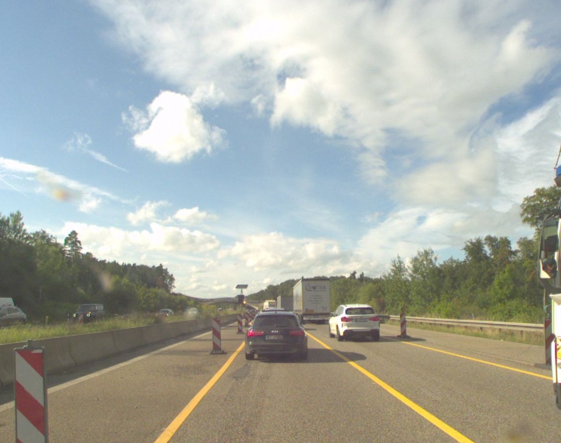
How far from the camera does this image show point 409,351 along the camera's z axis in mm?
15391

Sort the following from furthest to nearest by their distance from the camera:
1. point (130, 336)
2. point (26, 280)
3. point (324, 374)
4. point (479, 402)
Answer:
point (26, 280), point (130, 336), point (324, 374), point (479, 402)

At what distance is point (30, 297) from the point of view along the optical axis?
53741mm

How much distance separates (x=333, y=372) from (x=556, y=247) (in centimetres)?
662

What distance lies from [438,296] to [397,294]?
1243 centimetres

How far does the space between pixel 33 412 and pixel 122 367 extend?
8646mm

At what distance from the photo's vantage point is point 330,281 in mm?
41723

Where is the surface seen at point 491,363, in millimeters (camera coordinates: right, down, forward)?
(5457, 3645, 11886)

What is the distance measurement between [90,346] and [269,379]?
6874mm

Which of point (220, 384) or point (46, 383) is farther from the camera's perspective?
point (220, 384)

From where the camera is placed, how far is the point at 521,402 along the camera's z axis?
7.03 meters

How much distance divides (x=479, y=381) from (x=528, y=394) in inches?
60.4

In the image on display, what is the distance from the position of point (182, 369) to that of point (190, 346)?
7760 mm

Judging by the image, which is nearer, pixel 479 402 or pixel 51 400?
pixel 51 400

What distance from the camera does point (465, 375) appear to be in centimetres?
969

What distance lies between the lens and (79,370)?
11.4 metres

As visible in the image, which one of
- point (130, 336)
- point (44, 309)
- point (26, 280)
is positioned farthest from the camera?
point (44, 309)

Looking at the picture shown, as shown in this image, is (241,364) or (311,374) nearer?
(311,374)

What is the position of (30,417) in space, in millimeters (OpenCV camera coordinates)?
(-2223, 1703, 3886)

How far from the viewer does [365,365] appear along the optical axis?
11.9 meters

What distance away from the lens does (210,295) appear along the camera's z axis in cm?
1603

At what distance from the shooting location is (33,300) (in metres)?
54.0

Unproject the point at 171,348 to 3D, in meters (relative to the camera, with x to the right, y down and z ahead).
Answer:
(-4.32, 4.96, 17.98)
